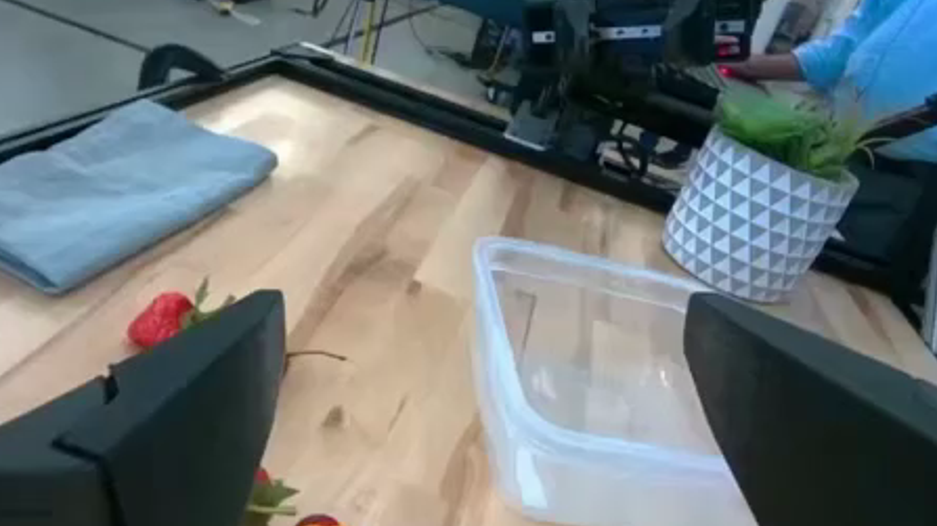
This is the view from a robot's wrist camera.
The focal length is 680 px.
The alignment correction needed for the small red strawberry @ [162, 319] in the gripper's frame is 0.137 m left and 0.107 m down.
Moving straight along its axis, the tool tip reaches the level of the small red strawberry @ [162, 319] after 0.186 m.
